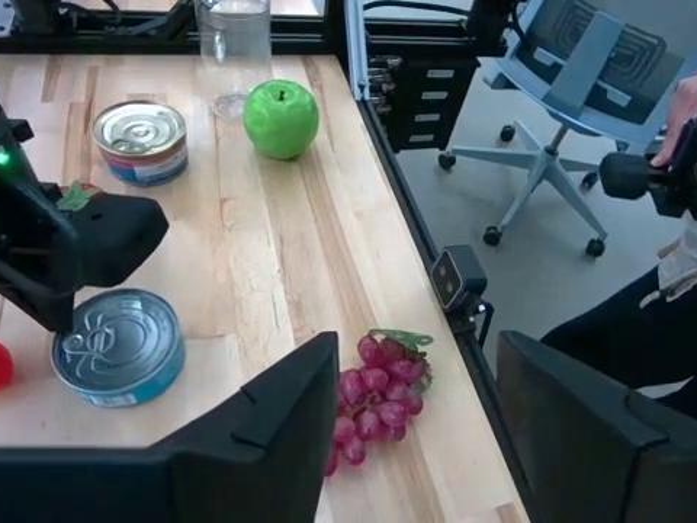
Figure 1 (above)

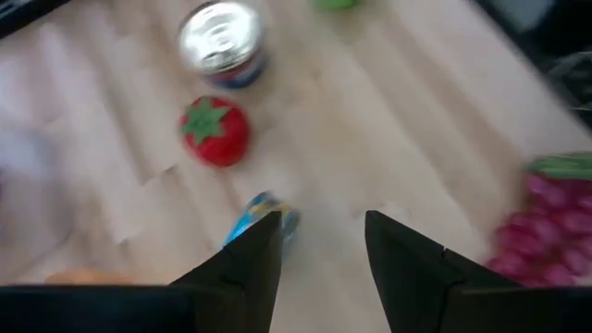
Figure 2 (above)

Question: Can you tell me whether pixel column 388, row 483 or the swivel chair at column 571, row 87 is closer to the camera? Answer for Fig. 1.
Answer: Pixel column 388, row 483 is closer to the camera.

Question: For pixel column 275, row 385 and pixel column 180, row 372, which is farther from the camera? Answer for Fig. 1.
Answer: pixel column 180, row 372

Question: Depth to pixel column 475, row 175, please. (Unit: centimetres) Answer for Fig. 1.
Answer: Pixel column 475, row 175 sits about 189 centimeters away.

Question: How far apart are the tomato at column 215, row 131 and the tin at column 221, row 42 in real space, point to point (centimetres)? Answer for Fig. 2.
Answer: Straight line: 10 centimeters.

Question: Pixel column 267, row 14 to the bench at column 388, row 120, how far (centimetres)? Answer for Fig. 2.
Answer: The distance is about 19 centimeters.

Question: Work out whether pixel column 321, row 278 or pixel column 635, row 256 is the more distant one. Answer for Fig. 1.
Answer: Pixel column 635, row 256 is further away.

